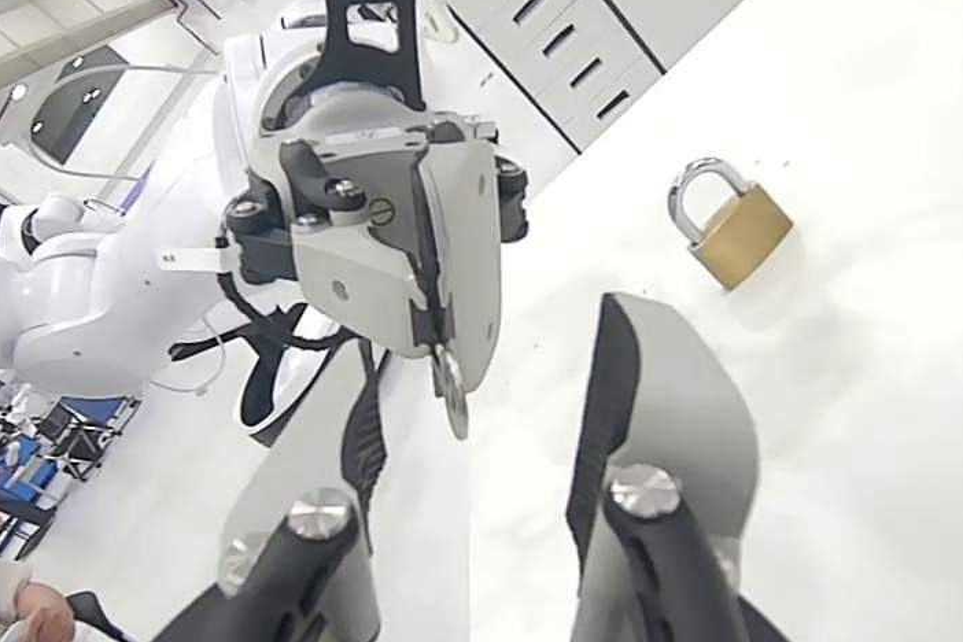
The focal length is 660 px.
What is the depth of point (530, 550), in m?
0.325
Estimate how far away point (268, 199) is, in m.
0.213
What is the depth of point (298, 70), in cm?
25.6
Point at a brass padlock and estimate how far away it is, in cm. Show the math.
Position in the image: (748, 227)
Edges: (691, 248), (755, 184)
Apparent span = sqrt((755 - 691)**2 + (248 - 184)**2) = 91 px
Actual span ~ 4.1 cm
Distance = focal length * actual span / apparent span = 660 * 4.1 / 91 = 29.7 cm
